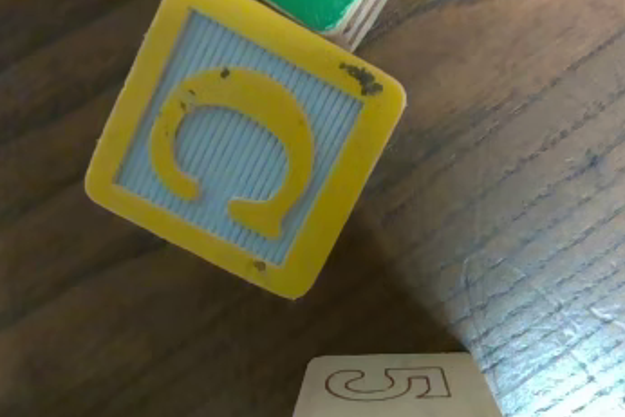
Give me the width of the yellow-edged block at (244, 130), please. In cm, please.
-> 2.9 cm.
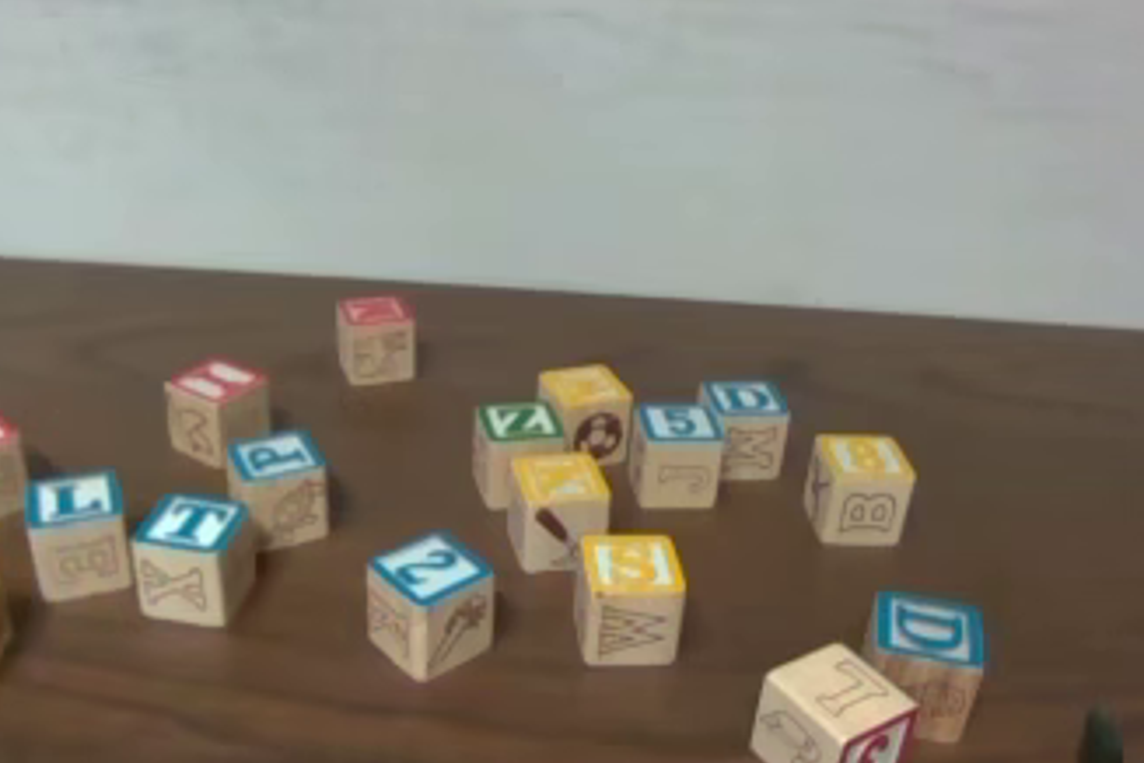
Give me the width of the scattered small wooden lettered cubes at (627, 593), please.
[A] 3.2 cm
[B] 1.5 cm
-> [A] 3.2 cm
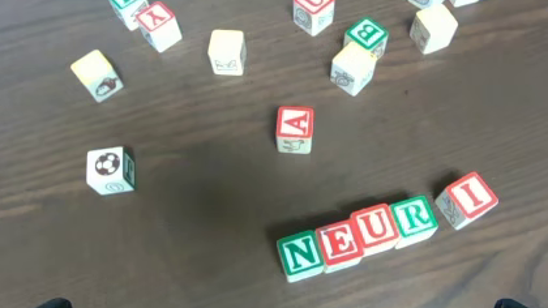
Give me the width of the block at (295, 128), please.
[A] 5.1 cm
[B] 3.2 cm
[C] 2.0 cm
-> [B] 3.2 cm
